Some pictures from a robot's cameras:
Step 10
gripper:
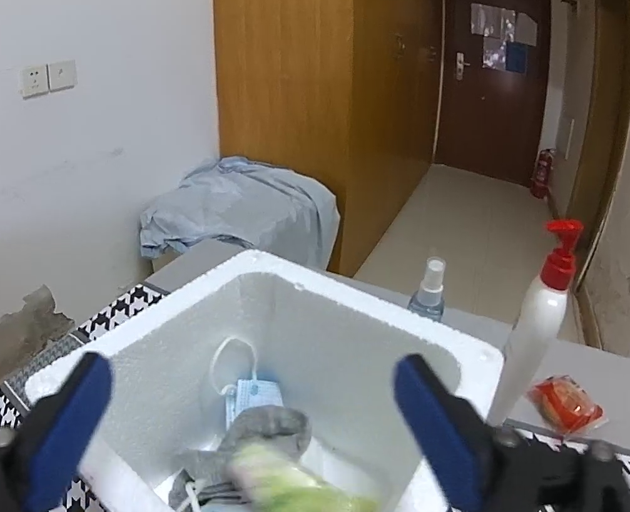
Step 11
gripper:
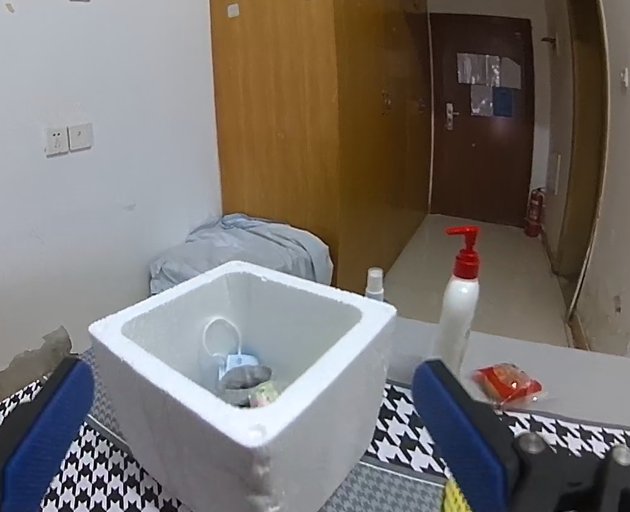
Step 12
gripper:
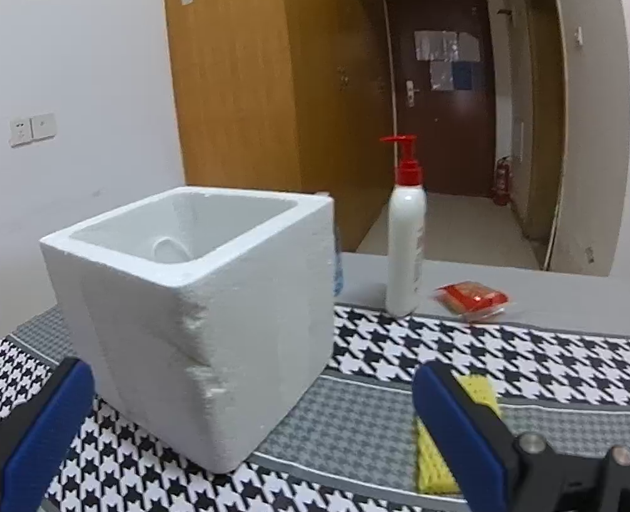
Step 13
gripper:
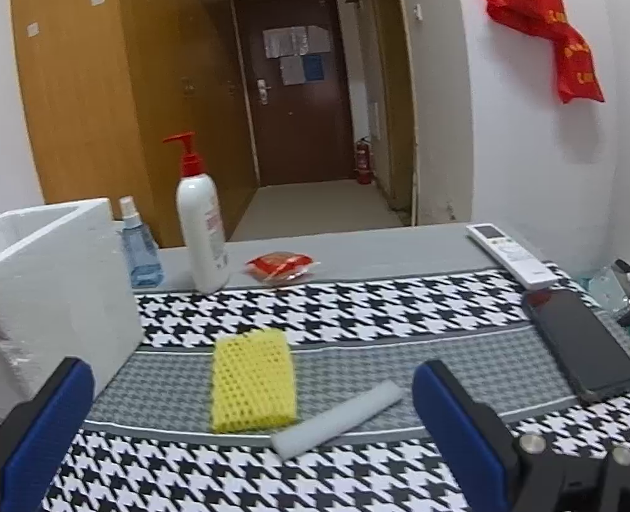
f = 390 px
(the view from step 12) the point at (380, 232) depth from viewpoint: 285 cm
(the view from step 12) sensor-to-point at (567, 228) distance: 167 cm
